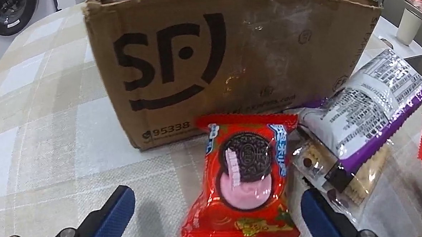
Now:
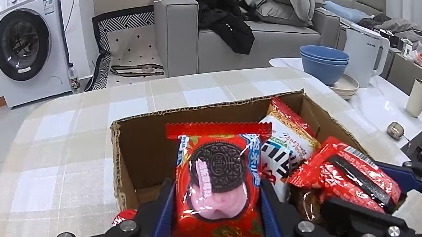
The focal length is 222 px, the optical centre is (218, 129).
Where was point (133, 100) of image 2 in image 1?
out of view
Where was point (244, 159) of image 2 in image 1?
moved
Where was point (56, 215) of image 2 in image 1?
[33, 77]
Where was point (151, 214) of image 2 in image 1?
on the gripper
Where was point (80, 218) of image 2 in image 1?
[54, 72]
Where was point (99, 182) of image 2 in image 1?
[78, 45]
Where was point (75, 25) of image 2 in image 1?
out of view
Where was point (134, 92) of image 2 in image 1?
out of view
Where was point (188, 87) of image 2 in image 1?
out of view
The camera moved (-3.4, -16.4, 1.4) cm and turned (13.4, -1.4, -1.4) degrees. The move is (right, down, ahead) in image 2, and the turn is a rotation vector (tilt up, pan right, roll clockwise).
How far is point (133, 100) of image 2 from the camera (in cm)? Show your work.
Match in image 1: out of view, so can't triangulate
Depth ≈ 52.9 cm
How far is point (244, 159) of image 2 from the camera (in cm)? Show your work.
Match in image 1: it moved, so can't triangulate
Depth ≈ 11.9 cm
